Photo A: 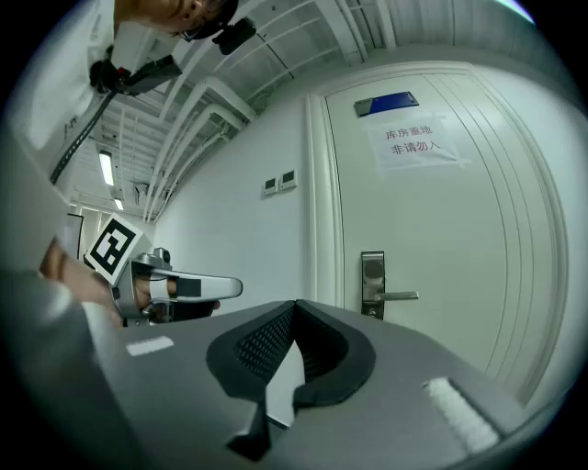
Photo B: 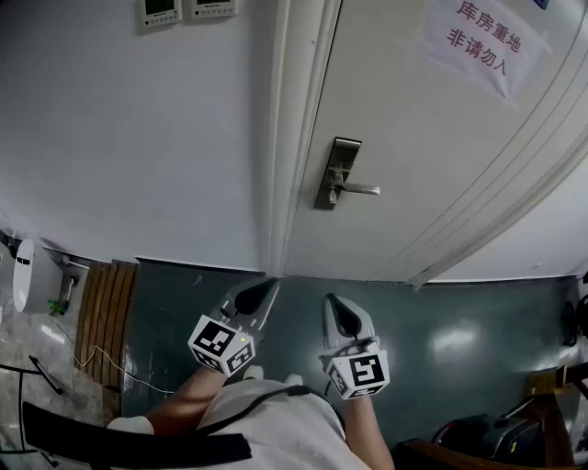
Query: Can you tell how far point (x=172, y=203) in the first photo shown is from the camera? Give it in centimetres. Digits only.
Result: 213.6
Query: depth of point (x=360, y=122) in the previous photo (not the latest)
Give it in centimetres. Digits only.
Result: 46.6
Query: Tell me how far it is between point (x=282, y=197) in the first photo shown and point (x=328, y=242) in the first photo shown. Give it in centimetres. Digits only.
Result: 30.5
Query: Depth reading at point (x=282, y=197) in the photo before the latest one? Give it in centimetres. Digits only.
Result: 62.6
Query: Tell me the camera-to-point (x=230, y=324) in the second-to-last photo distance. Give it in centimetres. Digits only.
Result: 6.5
